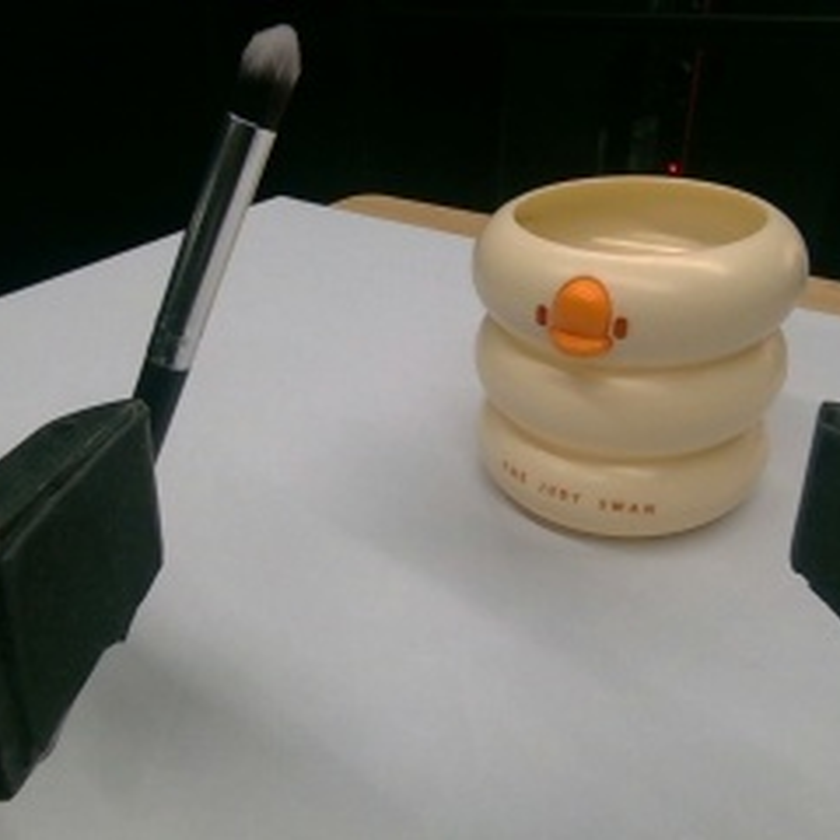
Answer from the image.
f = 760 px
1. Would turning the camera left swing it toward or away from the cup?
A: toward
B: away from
B
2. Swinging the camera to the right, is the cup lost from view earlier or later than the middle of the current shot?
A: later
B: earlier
A
